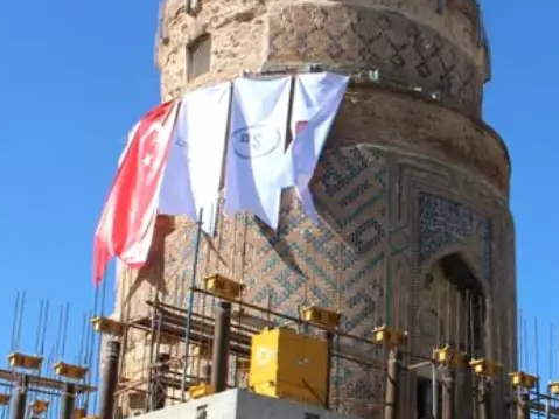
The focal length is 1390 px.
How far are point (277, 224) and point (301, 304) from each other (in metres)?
1.25

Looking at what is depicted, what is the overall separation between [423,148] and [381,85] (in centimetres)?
120

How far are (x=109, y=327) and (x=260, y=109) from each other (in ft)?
13.3

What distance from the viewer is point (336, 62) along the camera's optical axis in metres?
22.6

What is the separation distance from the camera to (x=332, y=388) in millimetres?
19612

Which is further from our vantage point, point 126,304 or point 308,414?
point 126,304

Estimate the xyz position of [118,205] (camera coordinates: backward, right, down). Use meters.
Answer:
(-23.07, -2.60, -0.05)

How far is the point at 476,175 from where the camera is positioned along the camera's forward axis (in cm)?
2296

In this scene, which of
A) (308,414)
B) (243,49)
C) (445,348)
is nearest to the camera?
(308,414)

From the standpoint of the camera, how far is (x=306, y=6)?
23.1m

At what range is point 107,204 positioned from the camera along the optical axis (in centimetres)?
2354

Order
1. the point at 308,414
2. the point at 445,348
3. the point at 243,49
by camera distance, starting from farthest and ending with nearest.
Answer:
the point at 243,49
the point at 445,348
the point at 308,414

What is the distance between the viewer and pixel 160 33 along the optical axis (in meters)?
25.6

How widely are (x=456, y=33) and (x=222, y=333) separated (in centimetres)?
964

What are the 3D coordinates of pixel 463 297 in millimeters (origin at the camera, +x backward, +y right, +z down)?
(-22195, 2951, 1399)

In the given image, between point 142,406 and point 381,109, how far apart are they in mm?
5910

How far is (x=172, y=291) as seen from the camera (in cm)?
2148

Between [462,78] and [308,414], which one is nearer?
[308,414]

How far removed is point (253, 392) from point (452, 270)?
7.24 meters

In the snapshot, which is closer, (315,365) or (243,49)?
(315,365)

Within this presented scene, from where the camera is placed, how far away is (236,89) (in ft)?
71.6

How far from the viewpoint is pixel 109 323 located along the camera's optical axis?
20.3 m

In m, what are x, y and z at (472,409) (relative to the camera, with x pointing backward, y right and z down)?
(-20.95, 2.92, 3.03)
